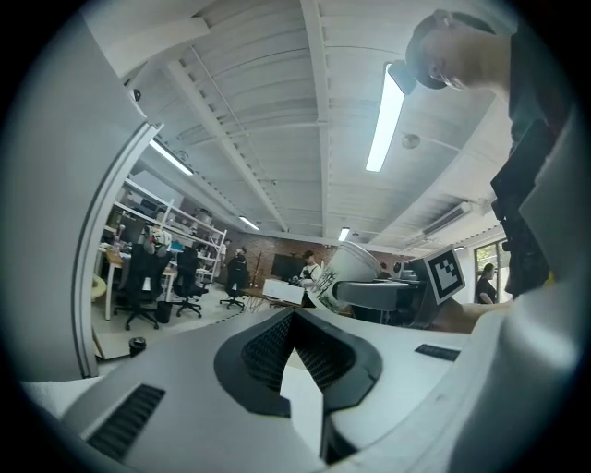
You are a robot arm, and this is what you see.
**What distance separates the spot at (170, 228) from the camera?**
241 centimeters

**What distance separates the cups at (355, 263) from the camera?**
18 centimeters

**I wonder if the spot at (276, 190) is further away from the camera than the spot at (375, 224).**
no

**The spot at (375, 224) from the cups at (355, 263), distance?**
419 centimeters

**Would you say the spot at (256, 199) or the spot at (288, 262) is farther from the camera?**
the spot at (288, 262)

